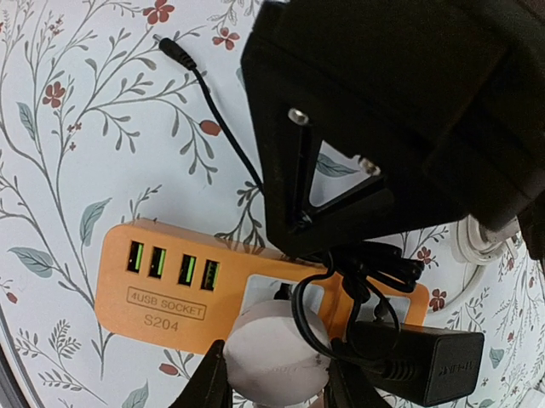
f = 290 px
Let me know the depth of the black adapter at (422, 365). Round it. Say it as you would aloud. Eight centimetres.
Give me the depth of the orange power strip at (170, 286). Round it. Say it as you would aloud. Eleven centimetres.
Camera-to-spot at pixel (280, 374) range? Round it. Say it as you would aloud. Eight centimetres.
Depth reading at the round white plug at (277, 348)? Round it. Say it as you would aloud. Eight centimetres.
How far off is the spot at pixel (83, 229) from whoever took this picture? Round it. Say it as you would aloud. Thirteen centimetres.
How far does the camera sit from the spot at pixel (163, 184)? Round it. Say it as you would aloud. Fourteen centimetres.
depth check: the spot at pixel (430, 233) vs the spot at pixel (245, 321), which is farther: The spot at pixel (430, 233).
